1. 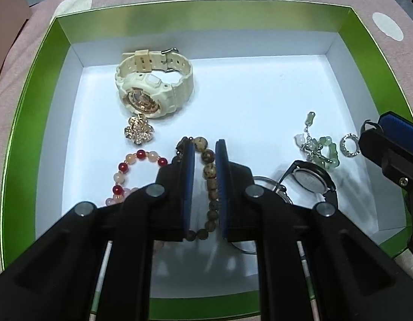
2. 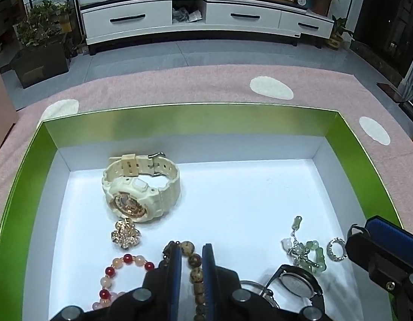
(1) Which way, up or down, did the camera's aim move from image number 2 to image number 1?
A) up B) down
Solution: B)
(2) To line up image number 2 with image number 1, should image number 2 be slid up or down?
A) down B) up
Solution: B)
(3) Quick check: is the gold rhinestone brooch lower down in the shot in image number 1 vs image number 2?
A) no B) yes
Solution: A)
